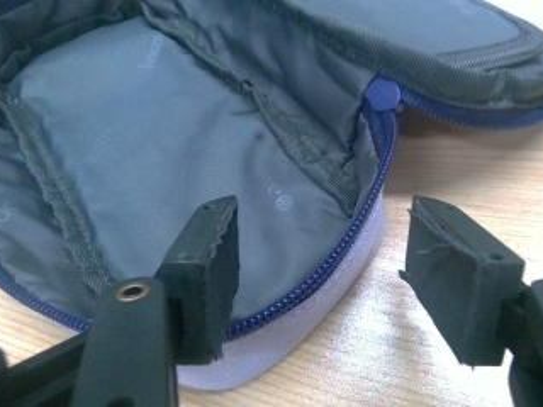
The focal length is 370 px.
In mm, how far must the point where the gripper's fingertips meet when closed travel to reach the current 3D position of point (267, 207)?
37

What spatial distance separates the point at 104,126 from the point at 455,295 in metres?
0.166

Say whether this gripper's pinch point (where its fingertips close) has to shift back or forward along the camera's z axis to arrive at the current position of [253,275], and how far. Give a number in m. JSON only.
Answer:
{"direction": "forward", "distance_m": 0.020}

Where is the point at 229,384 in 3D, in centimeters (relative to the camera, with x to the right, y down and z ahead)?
(-1.3, 5.5, 11.4)

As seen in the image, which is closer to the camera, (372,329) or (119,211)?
(372,329)

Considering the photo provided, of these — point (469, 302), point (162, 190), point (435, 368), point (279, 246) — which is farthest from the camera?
point (162, 190)

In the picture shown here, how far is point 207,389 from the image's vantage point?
11.9cm

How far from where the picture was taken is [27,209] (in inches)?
5.88

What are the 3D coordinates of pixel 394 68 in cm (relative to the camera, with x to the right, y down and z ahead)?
(4.0, -4.4, 11.7)

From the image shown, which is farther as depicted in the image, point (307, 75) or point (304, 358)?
point (307, 75)

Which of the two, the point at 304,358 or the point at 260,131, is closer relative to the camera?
the point at 304,358

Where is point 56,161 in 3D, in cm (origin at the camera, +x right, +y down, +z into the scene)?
(-9.5, -1.9, 16.9)

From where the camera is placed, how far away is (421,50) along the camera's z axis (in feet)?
0.380

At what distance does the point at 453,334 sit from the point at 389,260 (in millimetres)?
57

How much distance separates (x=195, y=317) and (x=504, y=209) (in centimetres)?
12.0

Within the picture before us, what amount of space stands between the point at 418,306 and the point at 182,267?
0.281 feet

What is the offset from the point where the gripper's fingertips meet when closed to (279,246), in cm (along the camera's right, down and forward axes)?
(-1.2, 0.9, 2.3)

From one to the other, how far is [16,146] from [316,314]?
159 mm

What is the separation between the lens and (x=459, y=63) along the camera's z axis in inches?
4.37

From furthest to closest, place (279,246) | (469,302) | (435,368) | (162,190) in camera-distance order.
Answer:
1. (162,190)
2. (279,246)
3. (435,368)
4. (469,302)

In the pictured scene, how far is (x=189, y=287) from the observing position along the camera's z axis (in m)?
0.072

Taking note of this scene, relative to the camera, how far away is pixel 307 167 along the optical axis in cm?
14.8

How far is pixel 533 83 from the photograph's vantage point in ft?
0.364

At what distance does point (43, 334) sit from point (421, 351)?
135 millimetres

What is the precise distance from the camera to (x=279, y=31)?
156 millimetres

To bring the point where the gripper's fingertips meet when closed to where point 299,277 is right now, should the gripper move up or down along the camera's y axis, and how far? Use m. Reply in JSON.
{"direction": "down", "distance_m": 0.019}

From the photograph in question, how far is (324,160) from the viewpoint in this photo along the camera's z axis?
14.7 cm
